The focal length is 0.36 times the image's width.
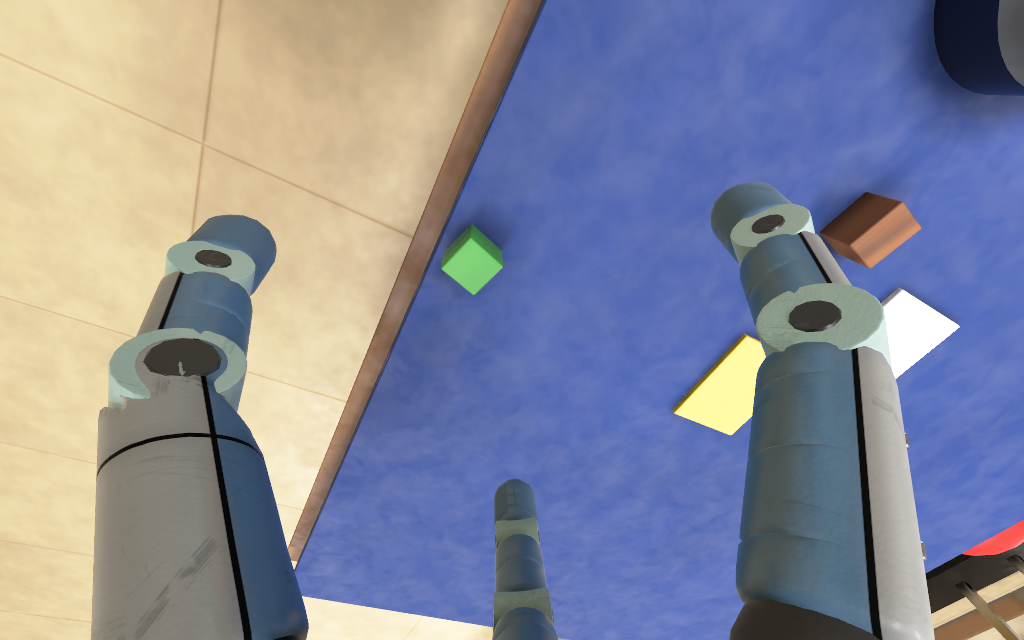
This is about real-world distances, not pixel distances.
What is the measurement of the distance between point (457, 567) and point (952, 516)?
2.814 feet

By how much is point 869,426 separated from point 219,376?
0.097m

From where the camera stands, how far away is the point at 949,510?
0.669 metres

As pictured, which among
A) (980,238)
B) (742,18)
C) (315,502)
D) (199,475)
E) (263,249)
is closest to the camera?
(199,475)

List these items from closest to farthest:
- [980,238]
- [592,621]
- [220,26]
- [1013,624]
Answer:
[980,238] → [592,621] → [220,26] → [1013,624]

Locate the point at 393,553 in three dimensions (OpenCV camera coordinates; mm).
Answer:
(-191, 377, 635)

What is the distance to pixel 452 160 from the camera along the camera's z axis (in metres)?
0.402

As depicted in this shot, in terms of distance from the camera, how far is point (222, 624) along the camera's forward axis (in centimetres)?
4.2

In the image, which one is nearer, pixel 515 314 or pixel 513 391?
pixel 515 314

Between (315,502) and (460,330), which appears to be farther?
(315,502)

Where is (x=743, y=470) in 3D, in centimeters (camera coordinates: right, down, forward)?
(34.1, 22.2, 57.9)

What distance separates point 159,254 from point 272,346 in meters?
0.393

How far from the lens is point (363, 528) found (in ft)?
1.955

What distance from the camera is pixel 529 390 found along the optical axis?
47.5 cm

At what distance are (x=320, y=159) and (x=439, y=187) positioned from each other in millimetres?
792

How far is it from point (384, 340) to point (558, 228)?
0.898 feet

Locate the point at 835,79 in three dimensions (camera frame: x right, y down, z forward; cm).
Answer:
(26.6, -19.8, 32.3)

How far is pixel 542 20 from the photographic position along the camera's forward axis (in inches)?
11.47

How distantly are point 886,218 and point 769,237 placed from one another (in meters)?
0.381

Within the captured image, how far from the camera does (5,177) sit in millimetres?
1002

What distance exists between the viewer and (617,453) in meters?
0.543

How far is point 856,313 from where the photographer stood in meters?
0.063

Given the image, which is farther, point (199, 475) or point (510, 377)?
point (510, 377)
